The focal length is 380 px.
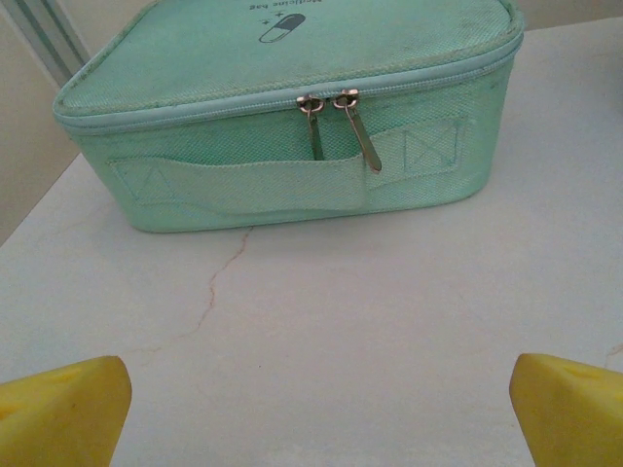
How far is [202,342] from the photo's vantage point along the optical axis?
0.191 meters

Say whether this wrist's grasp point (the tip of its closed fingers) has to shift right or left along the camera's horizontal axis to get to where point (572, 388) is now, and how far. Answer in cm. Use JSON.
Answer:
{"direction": "right", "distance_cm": 4.9}

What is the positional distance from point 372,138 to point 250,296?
10.3cm

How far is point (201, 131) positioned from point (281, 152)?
4.0cm

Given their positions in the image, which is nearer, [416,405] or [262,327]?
[416,405]

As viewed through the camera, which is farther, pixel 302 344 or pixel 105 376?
pixel 302 344

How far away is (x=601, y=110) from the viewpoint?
26.0cm

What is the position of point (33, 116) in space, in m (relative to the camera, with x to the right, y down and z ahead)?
(-0.287, -0.121, 0.391)

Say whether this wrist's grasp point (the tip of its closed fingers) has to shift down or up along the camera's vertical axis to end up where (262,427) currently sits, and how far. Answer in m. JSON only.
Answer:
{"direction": "down", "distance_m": 0.046}

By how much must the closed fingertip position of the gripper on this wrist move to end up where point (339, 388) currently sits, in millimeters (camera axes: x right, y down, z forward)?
(10, 32, 69)

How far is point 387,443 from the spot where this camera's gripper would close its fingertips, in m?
0.073

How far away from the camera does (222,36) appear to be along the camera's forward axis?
249 mm

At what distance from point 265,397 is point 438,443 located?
72mm

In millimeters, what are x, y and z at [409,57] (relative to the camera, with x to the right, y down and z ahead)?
(43, -78, 169)

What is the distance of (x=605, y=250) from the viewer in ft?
0.604

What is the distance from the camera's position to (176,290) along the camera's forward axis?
21.9 cm

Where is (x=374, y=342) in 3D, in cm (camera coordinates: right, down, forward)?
(2.8, 5.0, 17.4)

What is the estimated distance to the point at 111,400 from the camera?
87mm

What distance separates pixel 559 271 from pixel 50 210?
349 millimetres

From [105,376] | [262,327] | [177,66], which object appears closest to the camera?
[105,376]

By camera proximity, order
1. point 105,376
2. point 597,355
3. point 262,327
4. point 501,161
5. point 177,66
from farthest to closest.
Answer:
point 501,161
point 177,66
point 262,327
point 597,355
point 105,376

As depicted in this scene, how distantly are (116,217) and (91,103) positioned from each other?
0.104 m

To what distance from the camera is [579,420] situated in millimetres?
71

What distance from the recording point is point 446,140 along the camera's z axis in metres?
0.192

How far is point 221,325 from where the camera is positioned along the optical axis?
0.197 m

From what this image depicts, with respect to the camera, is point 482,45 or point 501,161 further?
point 501,161

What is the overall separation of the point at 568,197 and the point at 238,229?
0.632 feet
